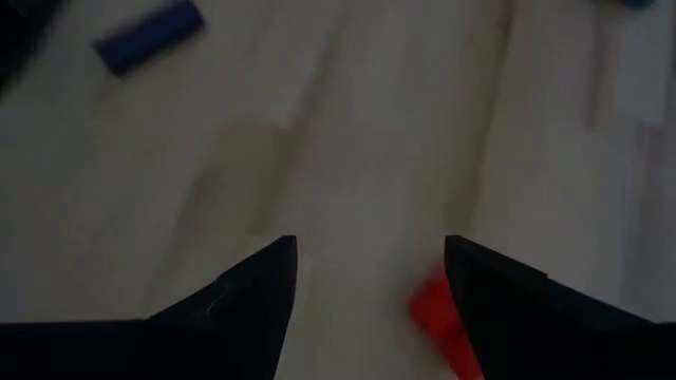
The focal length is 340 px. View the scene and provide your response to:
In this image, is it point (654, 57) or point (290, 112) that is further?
point (654, 57)

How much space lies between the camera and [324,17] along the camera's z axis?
276mm

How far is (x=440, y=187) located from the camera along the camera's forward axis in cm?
24.2

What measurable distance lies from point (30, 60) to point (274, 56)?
6.87 inches

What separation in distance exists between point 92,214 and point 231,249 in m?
0.093

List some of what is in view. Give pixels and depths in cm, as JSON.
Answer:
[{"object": "red brick", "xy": [438, 316], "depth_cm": 19.1}]

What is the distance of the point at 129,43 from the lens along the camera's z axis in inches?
9.46

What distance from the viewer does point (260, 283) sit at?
0.245 feet

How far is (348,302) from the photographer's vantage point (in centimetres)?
21.6

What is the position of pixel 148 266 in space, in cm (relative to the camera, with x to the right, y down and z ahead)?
(-12.0, 4.7, 21.3)

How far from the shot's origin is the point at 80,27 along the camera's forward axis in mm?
258

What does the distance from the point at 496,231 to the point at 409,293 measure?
0.076 meters

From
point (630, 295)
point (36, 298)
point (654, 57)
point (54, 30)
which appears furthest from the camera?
point (654, 57)

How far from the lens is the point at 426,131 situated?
9.98 inches

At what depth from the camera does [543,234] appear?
238 mm

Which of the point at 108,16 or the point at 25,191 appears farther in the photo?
the point at 108,16

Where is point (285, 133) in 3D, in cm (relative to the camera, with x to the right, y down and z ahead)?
(-3.9, -4.1, 24.5)

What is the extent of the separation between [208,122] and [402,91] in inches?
5.68
